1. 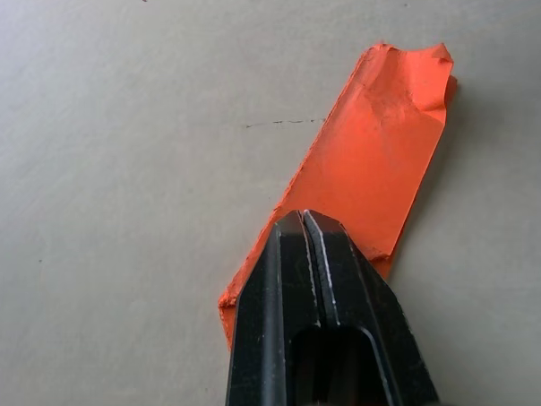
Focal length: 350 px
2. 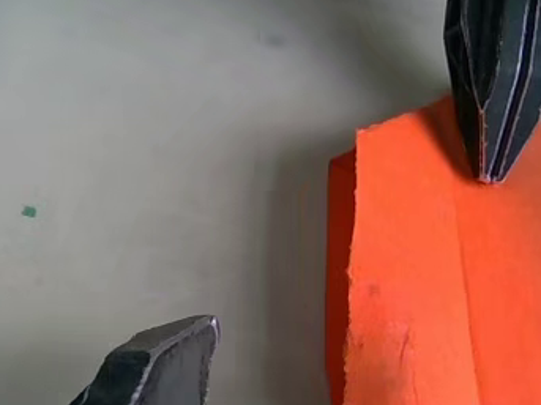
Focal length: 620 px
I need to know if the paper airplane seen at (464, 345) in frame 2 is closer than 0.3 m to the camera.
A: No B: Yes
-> B
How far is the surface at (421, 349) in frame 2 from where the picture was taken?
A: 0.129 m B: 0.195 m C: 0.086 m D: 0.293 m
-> A
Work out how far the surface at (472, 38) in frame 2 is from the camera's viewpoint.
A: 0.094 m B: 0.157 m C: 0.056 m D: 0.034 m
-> B
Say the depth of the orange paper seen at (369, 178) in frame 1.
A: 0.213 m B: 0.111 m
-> B
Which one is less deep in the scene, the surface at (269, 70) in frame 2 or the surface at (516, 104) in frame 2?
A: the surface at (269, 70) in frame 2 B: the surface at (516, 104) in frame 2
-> B
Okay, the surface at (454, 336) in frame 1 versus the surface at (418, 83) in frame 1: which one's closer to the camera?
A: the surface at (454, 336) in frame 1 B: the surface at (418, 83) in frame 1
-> A
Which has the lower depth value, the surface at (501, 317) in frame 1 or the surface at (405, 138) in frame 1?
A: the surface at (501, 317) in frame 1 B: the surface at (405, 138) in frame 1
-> A
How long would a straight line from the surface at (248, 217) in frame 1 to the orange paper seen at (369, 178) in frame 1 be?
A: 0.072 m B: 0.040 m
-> B
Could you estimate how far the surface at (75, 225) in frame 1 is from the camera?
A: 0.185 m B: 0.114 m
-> B
